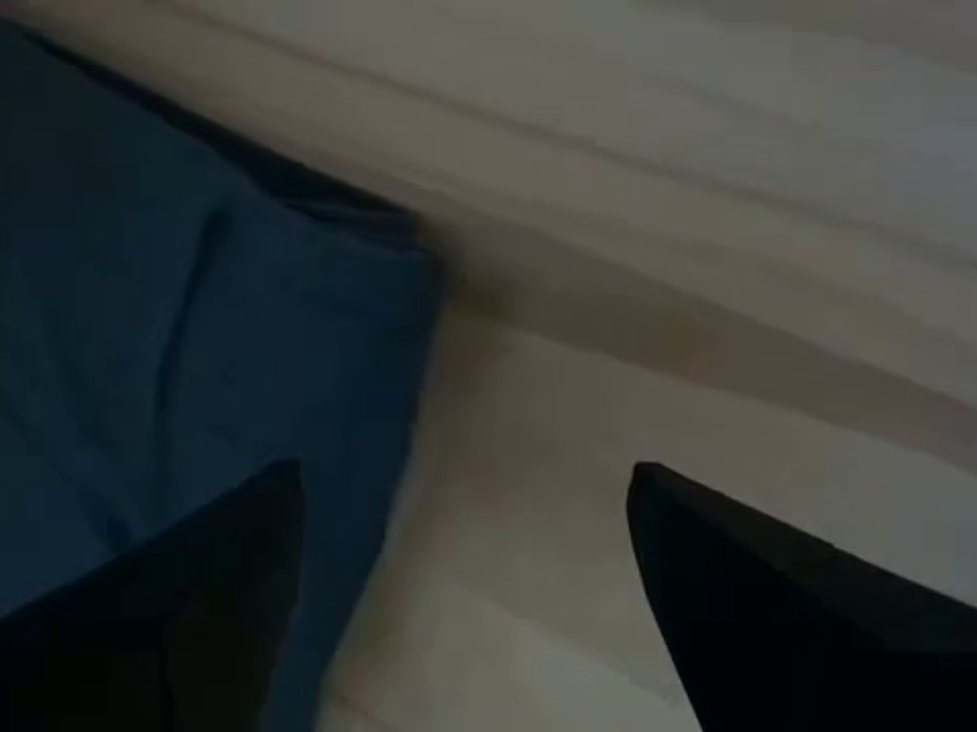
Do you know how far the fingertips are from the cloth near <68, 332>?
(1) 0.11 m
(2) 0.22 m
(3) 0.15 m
(3)
